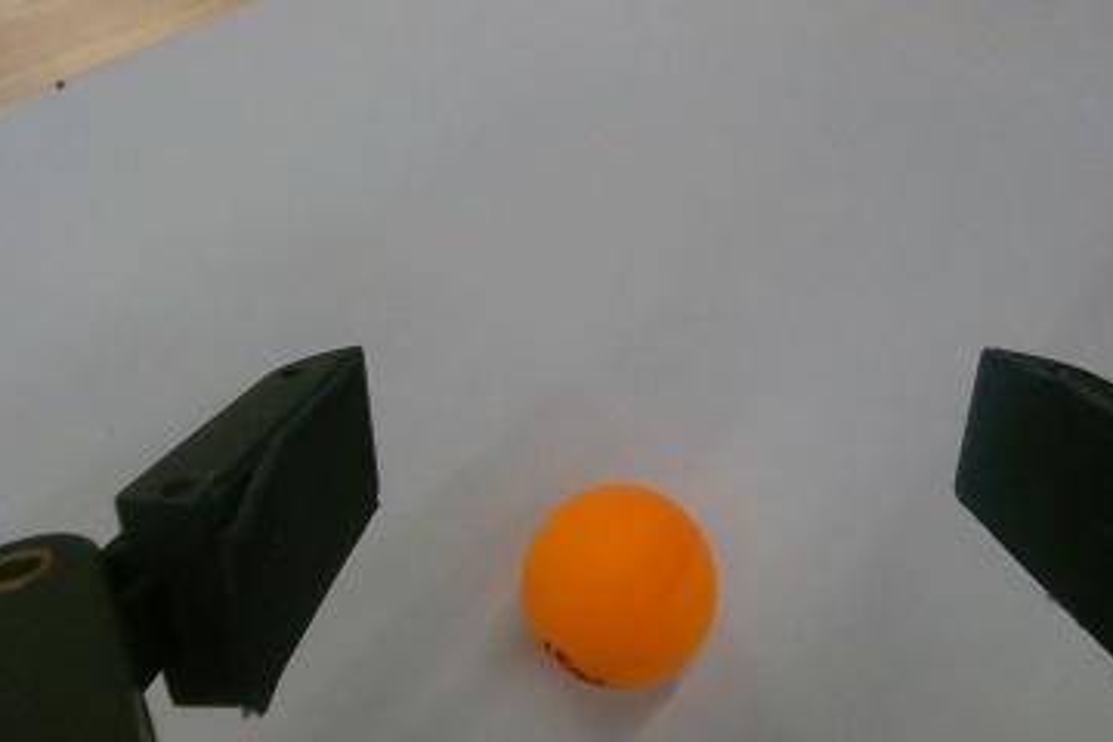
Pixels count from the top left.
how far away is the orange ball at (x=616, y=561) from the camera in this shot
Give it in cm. About 12.6 cm.
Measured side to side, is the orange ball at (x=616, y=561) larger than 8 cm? No.
